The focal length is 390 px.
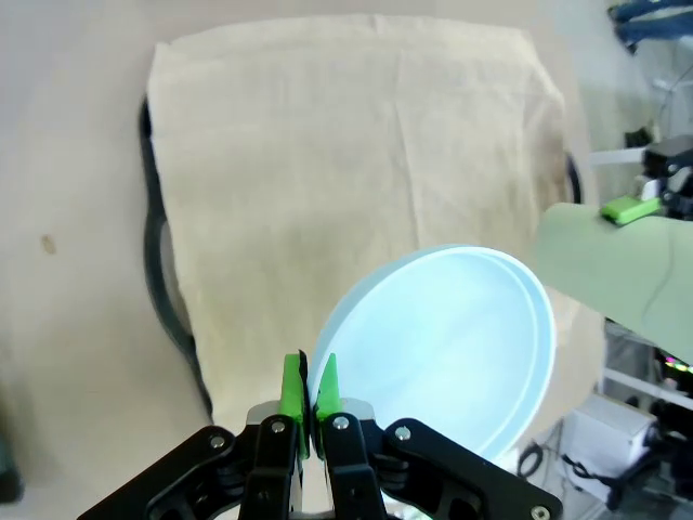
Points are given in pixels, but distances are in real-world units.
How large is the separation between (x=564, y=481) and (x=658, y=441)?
671 mm

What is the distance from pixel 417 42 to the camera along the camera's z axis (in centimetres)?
32.3

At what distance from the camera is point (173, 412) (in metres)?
0.29

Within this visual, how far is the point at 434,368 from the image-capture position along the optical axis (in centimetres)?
17.8

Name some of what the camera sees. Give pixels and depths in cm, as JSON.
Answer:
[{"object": "light blue bowl", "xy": [456, 336], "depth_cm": 17.5}]

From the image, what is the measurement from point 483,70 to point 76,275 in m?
0.41

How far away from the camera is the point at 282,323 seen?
30.0 centimetres

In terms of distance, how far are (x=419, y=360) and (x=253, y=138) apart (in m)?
0.20

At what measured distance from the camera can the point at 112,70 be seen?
24.4 centimetres

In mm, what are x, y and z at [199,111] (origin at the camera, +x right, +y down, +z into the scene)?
(-99, -113, 255)

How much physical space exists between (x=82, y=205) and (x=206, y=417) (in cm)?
19.6

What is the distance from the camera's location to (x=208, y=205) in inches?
10.62

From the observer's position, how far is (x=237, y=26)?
0.895ft

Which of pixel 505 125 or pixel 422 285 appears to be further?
pixel 505 125

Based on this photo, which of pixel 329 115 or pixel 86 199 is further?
pixel 329 115

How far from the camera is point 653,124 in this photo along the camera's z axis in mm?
1865

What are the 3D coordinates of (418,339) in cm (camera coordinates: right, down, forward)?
(3.6, 3.2, 17.2)

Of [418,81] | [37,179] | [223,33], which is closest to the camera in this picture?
[37,179]
